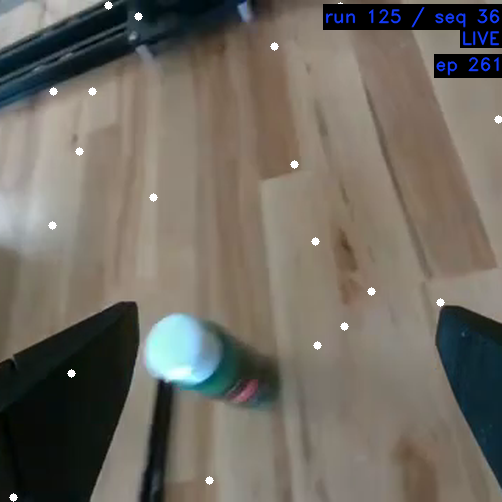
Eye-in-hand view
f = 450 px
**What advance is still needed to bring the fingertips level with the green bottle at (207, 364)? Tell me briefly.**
The green bottle at (207, 364) is 2.7 in ahead.

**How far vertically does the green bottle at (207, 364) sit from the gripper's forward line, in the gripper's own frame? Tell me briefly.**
Offset is 2.1 in down.

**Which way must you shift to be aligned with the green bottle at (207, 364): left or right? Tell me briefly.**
Left, judging by the image.

